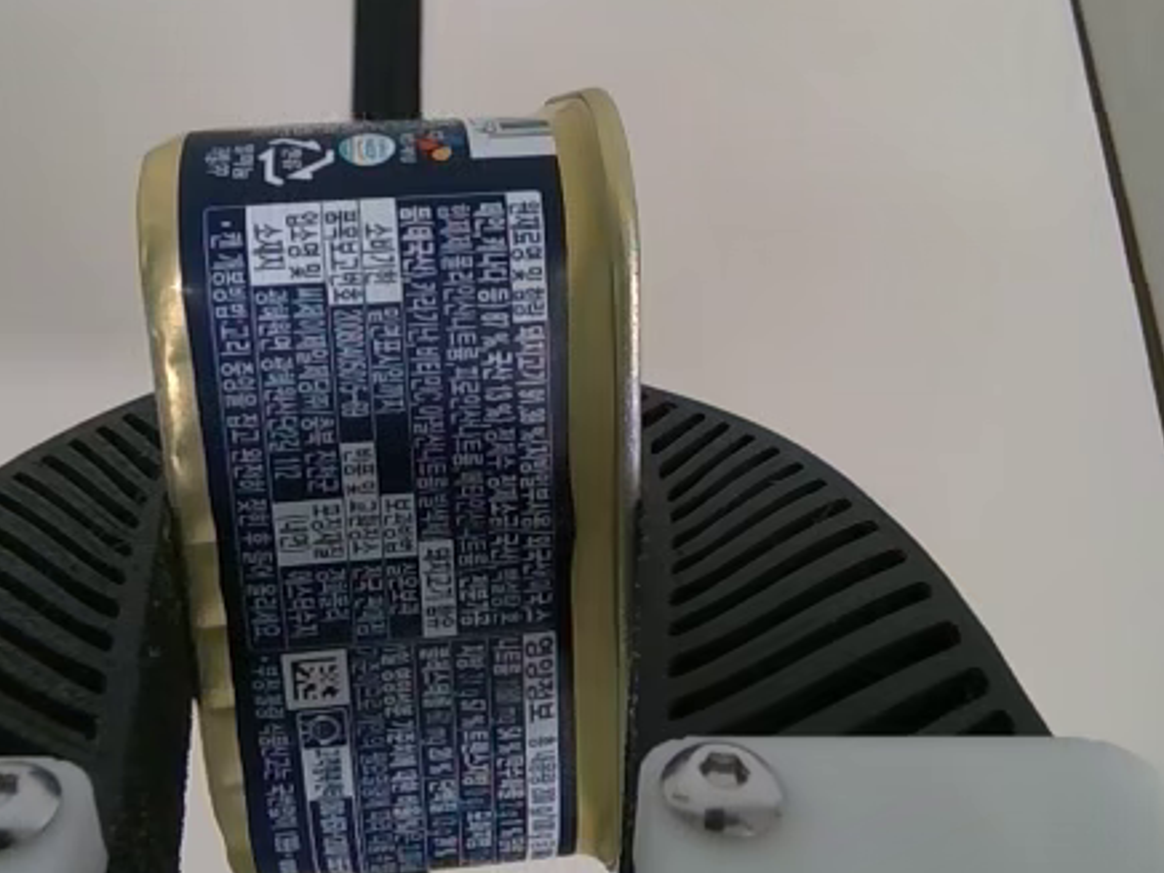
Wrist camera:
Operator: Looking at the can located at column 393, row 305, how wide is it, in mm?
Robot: about 43 millimeters
